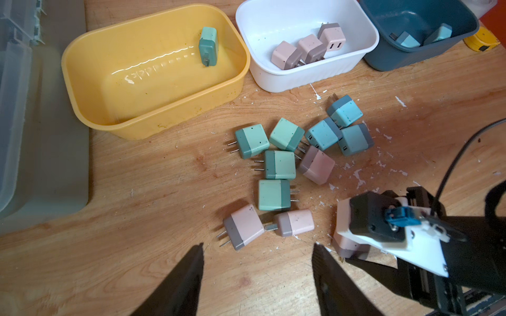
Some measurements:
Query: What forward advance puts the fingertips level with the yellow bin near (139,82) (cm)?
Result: 26.8
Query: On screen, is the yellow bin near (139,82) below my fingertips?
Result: no
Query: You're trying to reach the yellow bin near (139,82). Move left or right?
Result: left
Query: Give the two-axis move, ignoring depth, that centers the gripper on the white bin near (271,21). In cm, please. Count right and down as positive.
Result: (3.2, -14.9)
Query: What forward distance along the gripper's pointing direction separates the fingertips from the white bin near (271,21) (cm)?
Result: 37.7
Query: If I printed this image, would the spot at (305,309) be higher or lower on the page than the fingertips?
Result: lower
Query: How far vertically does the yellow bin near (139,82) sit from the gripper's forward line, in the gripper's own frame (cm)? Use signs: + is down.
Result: -5.0
